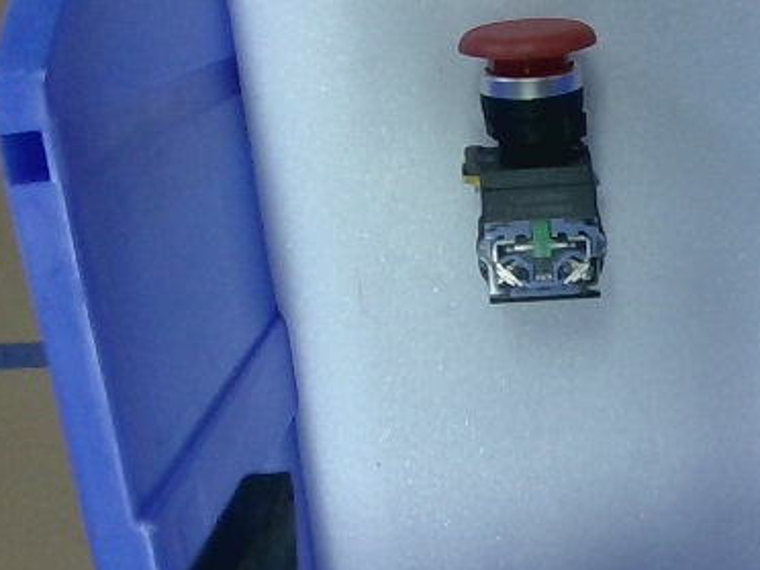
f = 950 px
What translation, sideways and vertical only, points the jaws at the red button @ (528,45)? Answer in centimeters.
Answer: left: 1.1, up: 7.5
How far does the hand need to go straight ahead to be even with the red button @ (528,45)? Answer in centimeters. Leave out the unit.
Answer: 9.9
